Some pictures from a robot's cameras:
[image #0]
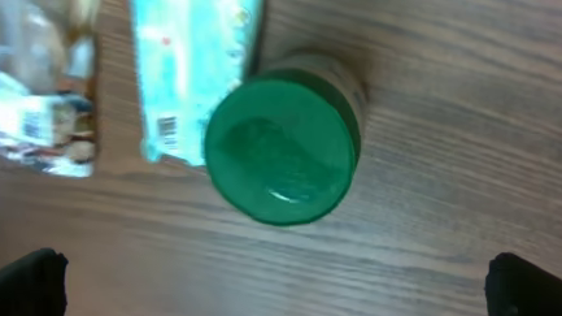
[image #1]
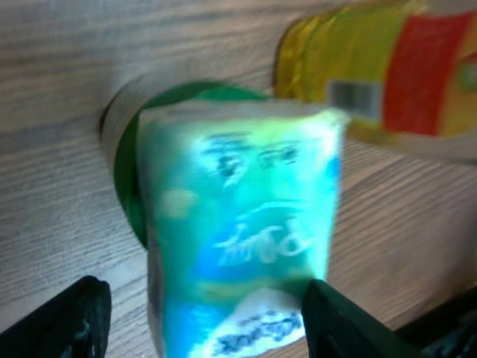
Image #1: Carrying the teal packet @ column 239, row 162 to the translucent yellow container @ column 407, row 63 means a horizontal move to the right in the frame.
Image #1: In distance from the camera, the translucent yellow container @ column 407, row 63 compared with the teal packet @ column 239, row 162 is farther.
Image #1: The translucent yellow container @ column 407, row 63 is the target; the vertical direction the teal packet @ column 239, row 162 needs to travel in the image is up.
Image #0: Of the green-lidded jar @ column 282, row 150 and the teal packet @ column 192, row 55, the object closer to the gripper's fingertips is the green-lidded jar.
